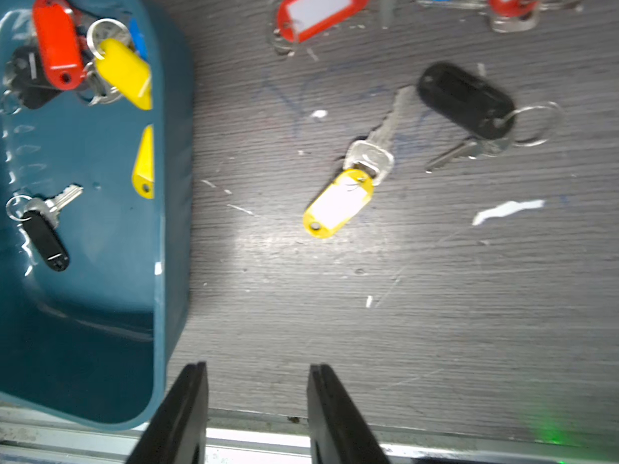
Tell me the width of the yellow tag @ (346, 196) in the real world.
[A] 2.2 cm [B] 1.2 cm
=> A
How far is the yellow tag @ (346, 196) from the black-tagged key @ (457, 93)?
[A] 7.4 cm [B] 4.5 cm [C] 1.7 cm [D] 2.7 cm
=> A
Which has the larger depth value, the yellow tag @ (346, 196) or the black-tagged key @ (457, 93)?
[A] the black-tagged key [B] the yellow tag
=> B
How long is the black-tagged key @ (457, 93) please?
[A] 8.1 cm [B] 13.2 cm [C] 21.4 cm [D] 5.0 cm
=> D
